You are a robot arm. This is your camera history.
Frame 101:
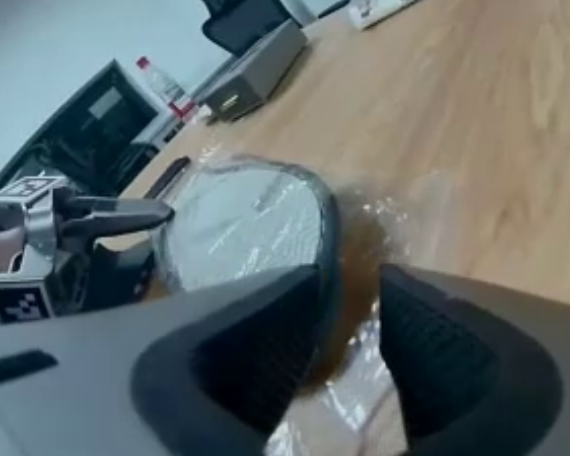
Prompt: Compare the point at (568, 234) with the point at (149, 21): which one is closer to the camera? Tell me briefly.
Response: Closer: the point at (568, 234)

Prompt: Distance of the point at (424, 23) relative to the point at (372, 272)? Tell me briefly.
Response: Looks like 303 mm.

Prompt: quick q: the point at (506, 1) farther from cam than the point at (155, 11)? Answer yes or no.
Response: No.

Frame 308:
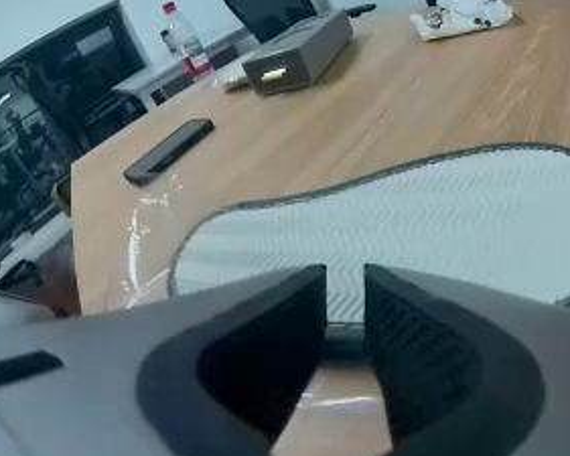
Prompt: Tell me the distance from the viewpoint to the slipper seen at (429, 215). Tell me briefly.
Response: Approximately 155 mm.

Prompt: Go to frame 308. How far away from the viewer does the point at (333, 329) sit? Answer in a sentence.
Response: The depth is 157 mm.

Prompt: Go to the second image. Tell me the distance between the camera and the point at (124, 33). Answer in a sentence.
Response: It's 2177 mm away.

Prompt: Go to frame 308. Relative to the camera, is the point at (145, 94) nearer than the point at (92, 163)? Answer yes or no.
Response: No.

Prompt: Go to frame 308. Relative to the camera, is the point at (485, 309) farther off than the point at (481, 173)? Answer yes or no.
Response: No.

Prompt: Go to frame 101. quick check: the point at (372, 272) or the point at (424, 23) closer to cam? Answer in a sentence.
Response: The point at (372, 272) sits closer.

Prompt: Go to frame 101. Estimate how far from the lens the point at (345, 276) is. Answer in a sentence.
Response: The depth is 168 mm.

